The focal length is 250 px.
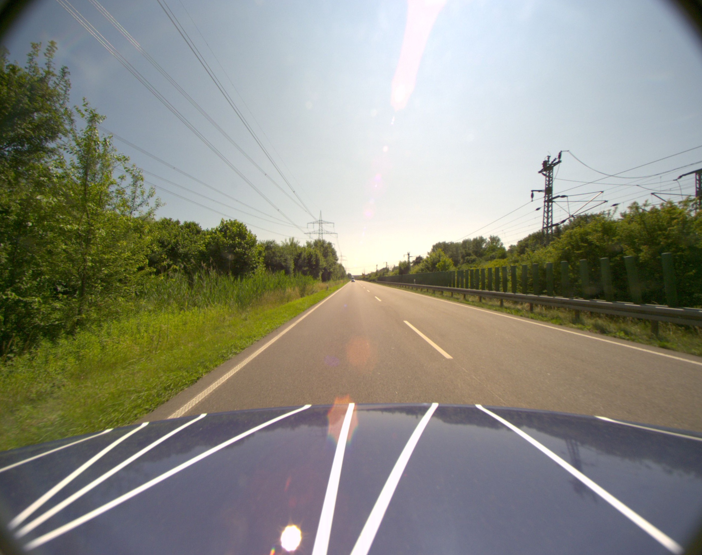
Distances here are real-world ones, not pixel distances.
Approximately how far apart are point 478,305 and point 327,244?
160 ft

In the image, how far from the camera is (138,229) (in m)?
10.2

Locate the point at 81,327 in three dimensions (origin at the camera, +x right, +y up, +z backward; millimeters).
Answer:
(-8500, -1568, -7783)

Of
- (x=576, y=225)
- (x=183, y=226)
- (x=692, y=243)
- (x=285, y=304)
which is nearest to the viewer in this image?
(x=692, y=243)

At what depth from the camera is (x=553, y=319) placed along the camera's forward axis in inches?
337

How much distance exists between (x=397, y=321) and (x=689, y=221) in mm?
9269

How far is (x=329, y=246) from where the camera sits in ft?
195

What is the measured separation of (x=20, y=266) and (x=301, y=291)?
1625cm

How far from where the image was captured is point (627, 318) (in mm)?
6041

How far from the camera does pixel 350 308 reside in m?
13.5

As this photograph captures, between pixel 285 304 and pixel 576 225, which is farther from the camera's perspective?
pixel 576 225

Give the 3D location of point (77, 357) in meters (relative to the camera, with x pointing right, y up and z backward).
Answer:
(-6.89, -2.02, -6.21)

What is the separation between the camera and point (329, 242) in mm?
66889

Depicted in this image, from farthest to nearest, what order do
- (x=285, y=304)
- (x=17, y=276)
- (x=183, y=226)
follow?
(x=183, y=226) → (x=285, y=304) → (x=17, y=276)

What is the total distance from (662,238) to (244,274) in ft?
63.6

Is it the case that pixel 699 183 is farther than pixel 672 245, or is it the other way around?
pixel 699 183

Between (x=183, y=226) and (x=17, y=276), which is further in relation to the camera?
(x=183, y=226)

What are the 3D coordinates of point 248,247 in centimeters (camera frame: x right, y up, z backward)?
(-693, 202, -1672)

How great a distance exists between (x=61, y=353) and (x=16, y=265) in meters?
2.36

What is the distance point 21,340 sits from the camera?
576cm

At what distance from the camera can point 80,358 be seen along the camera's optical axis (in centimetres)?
610

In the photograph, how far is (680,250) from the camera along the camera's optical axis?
24.6ft

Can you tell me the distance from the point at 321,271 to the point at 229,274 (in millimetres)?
32118
